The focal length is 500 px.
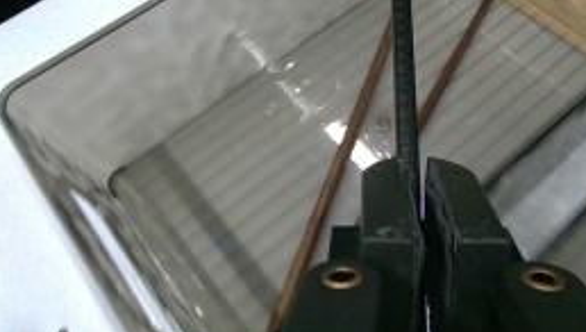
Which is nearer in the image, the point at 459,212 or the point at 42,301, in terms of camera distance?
the point at 459,212

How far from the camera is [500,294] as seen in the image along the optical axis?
0.07 meters

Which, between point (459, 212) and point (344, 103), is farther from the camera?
point (344, 103)

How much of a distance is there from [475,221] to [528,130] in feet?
0.61

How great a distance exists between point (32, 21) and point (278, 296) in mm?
248

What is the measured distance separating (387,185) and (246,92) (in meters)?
0.20

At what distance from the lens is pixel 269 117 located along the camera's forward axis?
10.61 inches

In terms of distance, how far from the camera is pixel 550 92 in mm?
243

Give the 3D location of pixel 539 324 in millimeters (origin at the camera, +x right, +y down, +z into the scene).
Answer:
(30, 19, 57)

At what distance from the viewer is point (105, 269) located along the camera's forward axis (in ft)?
0.56

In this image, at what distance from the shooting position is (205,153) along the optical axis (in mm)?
268

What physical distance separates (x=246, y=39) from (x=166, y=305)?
137mm

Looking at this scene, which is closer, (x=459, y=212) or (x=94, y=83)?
(x=459, y=212)

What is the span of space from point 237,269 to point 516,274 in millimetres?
181

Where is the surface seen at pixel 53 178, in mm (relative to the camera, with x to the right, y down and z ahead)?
(-86, 4, 194)

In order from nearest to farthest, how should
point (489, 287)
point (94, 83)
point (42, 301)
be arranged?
1. point (489, 287)
2. point (94, 83)
3. point (42, 301)

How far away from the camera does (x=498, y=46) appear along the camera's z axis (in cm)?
26.2

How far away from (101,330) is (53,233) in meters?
0.06

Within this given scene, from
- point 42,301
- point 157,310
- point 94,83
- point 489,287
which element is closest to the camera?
point 489,287

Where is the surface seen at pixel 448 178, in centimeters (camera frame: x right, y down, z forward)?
(2.9, 0.2, 9.0)

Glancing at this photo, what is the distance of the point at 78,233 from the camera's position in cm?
17.7

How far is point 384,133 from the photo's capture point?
0.822 ft

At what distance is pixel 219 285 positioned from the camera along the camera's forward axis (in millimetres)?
234
